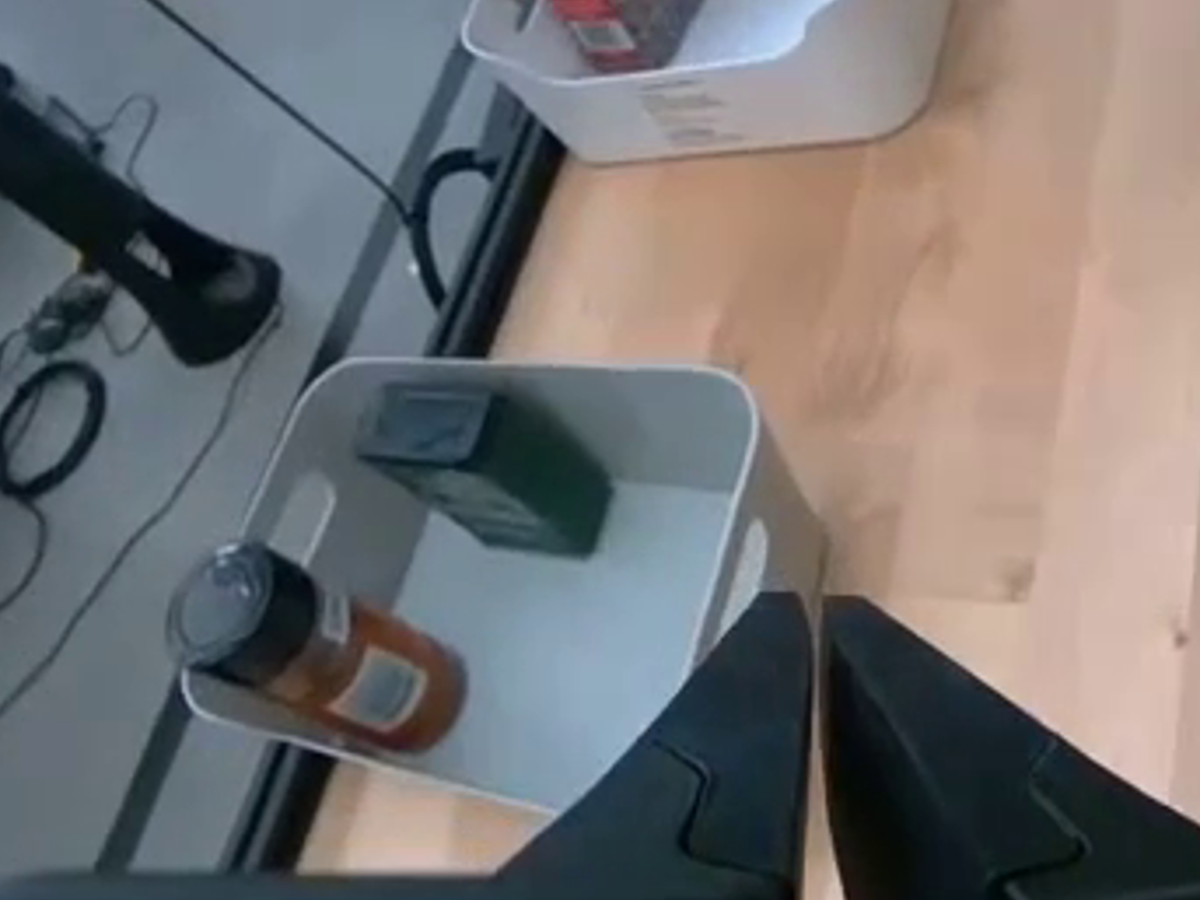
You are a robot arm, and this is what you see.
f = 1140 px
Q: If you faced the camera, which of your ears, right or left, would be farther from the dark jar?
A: left
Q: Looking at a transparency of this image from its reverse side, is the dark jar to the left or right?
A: right
